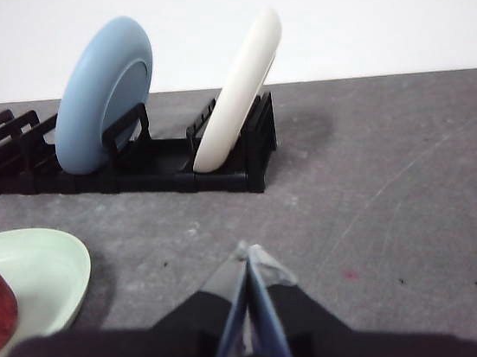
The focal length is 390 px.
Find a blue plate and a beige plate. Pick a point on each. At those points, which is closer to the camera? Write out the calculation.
Blue plate: at (102, 96), depth ≈ 40.2 cm
Beige plate: at (237, 86), depth ≈ 35.2 cm
Depths: 35.2 < 40.2
Answer: beige plate
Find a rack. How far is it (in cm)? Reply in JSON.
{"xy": [164, 168], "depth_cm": 50.3}
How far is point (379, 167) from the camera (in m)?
0.44
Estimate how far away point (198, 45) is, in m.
0.77
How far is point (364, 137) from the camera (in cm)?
51.6
